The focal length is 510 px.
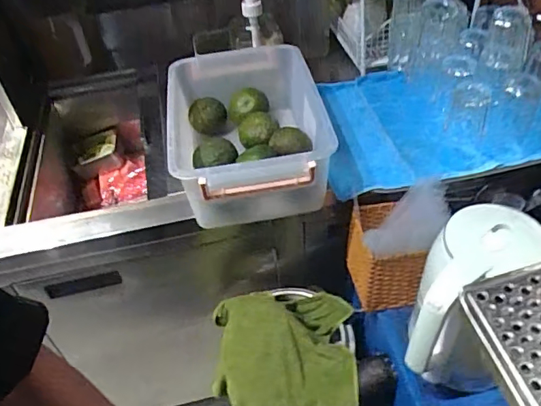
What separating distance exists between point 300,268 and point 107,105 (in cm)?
65.2

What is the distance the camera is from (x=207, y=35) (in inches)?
52.94

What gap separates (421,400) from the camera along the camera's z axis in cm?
79.5

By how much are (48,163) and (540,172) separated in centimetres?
114.0

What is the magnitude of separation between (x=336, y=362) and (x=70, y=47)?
942 millimetres

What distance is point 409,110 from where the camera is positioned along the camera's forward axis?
1.031 m

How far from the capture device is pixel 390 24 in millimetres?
1091

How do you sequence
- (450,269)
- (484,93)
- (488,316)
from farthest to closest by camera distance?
(484,93) → (450,269) → (488,316)

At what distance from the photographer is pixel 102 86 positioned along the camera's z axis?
1.283m

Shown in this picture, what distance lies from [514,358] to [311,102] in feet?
2.096

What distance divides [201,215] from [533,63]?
2.196 feet

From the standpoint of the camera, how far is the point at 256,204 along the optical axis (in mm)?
815

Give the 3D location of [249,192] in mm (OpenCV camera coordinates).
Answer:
(-32, -16, 771)

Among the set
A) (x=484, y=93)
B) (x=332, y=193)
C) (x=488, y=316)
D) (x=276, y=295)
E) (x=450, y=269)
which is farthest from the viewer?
(x=276, y=295)

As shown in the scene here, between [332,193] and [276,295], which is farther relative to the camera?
[276,295]

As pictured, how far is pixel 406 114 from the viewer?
1.020m

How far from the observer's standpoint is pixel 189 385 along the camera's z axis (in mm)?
1367

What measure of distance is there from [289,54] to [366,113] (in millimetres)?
198

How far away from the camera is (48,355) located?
0.442 metres

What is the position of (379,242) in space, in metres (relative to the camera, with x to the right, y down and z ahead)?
(0.168, 0.062, 0.785)

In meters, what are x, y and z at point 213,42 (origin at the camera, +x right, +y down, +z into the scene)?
(-0.151, -0.426, 1.347)

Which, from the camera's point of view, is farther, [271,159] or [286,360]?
[286,360]

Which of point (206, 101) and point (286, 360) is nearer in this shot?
point (286, 360)
